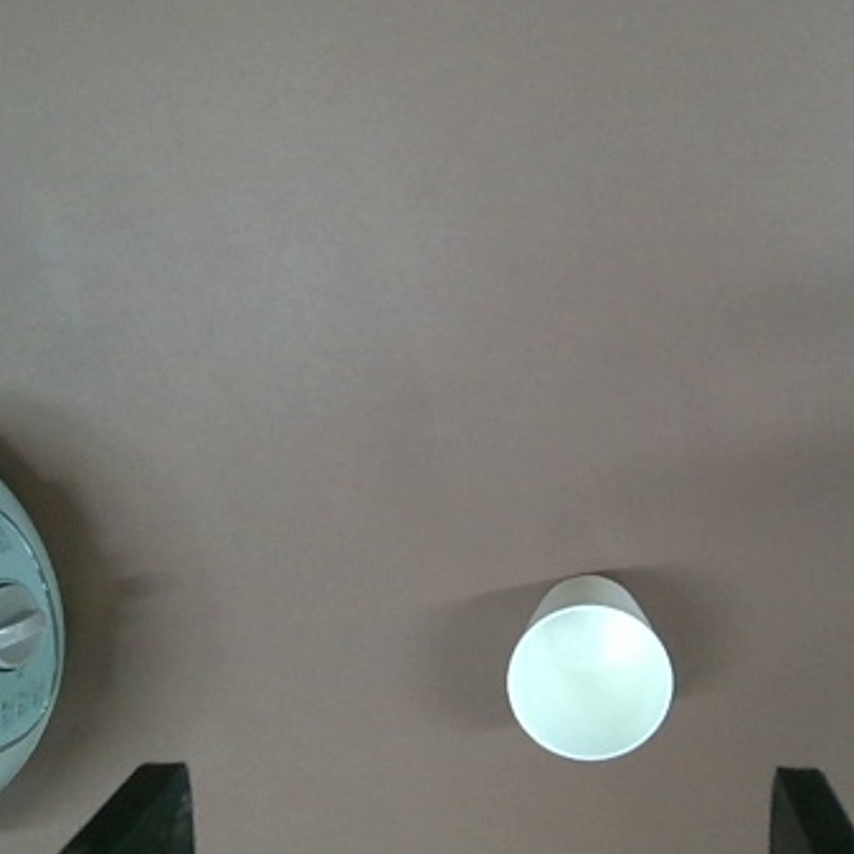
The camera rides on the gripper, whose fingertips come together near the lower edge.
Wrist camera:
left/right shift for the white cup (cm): right by 2.6
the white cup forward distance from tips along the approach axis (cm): 29.8
